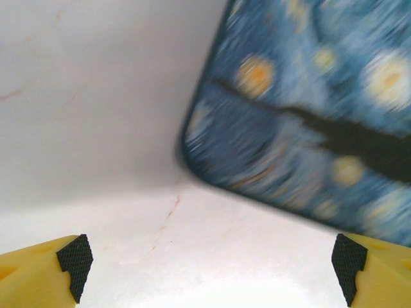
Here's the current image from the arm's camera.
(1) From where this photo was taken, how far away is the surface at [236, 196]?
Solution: 15.8cm
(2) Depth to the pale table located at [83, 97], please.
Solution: 14.6cm
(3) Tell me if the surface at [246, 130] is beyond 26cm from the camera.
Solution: no
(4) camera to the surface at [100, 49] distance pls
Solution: 14.9cm
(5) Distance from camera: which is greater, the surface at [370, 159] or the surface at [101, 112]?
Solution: the surface at [370, 159]
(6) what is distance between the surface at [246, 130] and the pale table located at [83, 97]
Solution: 10.0cm
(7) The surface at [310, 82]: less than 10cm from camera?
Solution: no
